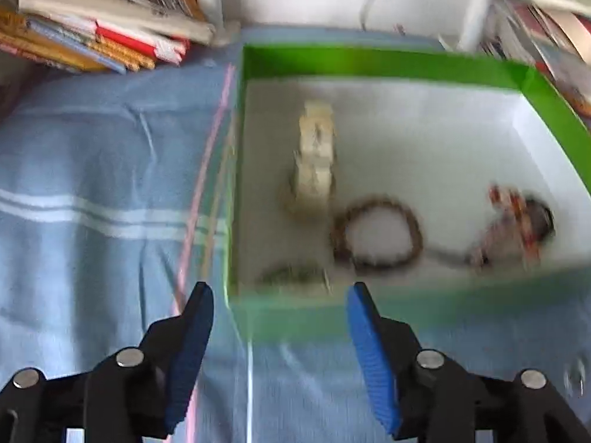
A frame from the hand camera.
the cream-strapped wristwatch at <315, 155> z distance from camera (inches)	8
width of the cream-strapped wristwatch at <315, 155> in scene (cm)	2
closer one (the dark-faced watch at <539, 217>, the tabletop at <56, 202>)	dark-faced watch
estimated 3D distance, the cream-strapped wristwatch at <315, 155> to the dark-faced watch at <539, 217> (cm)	17
